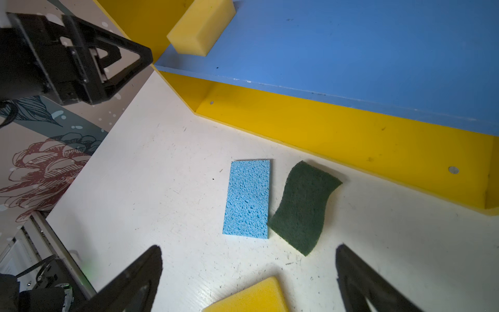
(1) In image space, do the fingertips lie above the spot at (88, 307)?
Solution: Yes.
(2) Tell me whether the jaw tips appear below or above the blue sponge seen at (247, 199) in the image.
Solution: Below.
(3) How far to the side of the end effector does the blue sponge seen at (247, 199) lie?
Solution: Left: 0.3 centimeters.
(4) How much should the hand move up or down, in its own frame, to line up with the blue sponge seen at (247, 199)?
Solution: Down: 10.6 centimeters.
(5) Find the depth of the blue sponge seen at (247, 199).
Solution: 29.3 centimeters.
